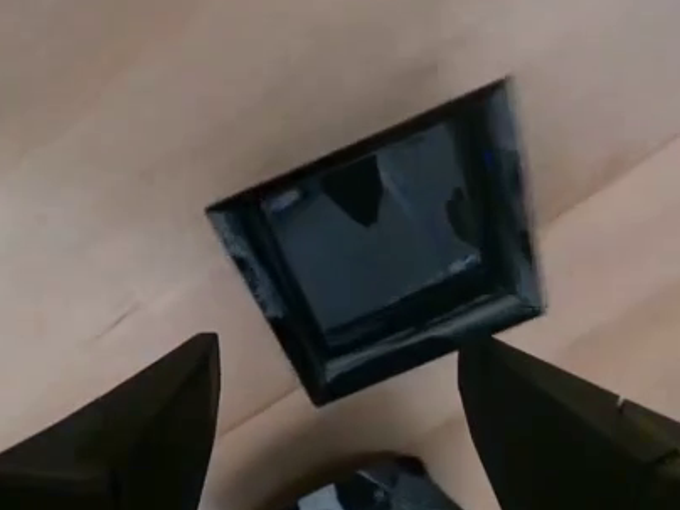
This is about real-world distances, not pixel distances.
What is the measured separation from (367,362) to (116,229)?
0.07m

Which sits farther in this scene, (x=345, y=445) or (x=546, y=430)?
(x=345, y=445)

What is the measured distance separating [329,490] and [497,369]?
0.08m

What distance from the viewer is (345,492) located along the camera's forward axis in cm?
15.3

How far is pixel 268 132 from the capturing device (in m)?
0.12

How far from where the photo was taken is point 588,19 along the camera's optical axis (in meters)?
0.12

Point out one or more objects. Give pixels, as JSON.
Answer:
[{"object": "small square black plate", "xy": [391, 261]}]

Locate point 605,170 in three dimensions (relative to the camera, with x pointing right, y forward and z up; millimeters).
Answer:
(67, 144, 21)

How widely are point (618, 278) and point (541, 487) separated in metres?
0.10

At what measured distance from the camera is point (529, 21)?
11.9cm

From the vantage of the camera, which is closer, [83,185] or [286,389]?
[83,185]

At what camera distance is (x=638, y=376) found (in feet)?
0.64

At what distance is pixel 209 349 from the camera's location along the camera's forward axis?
93 mm

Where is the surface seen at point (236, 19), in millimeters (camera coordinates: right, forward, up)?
(-20, 103, 45)

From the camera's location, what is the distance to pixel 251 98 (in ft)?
0.37

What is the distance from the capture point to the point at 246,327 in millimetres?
141

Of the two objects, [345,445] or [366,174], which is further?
[345,445]

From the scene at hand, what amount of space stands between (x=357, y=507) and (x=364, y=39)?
122mm
